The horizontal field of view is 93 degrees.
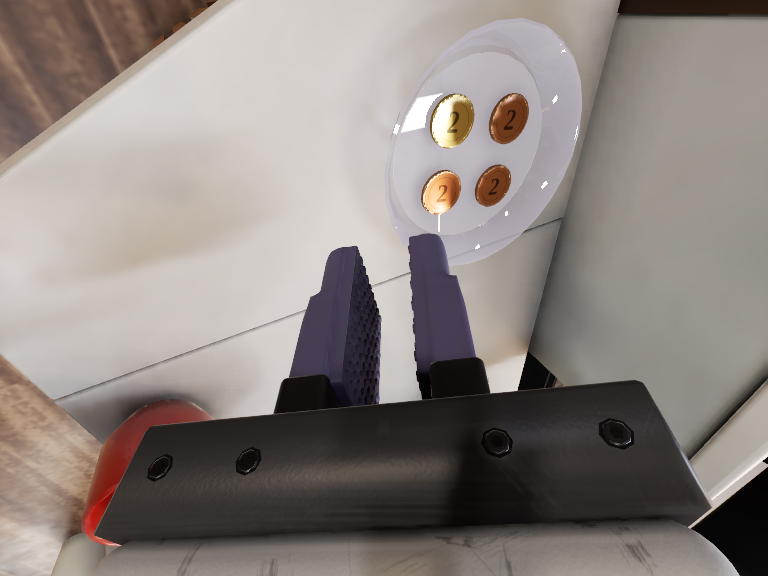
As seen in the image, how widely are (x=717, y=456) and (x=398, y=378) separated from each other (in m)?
0.20

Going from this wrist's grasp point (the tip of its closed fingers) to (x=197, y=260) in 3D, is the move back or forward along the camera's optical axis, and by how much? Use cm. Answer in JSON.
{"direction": "forward", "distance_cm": 3.4}

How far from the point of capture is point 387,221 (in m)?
0.20

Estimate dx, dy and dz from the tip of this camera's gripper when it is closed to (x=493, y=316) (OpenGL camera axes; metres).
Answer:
(0.086, -0.025, -0.167)

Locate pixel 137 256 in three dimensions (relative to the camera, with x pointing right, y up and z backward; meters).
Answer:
(-0.104, 0.013, -0.154)

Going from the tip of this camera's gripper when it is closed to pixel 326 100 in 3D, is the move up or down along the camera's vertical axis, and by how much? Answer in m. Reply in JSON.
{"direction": "up", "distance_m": 0.076}

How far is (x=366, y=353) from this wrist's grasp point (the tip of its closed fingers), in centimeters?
3.1

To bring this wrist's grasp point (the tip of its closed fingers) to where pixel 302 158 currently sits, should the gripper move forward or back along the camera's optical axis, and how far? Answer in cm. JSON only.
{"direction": "forward", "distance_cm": 3.0}

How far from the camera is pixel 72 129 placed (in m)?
0.12

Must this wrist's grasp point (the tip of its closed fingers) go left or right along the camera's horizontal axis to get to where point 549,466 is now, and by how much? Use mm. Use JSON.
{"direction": "right", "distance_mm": 21}

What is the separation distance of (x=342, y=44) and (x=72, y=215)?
4.79 inches

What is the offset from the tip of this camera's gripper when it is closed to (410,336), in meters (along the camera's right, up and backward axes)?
(0.016, -0.037, -0.133)

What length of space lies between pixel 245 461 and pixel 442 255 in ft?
0.24

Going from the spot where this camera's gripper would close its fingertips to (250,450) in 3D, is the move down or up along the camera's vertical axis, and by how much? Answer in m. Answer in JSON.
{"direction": "down", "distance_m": 0.032}

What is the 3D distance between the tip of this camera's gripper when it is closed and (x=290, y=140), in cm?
7.8

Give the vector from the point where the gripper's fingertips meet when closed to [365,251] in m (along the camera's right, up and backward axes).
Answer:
(-0.014, 0.018, -0.073)

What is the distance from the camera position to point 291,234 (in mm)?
179

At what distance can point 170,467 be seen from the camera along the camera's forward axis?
0.07m

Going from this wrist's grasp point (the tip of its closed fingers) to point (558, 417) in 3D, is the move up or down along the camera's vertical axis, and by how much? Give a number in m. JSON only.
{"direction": "down", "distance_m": 0.023}

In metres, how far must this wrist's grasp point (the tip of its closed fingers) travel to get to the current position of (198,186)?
0.09
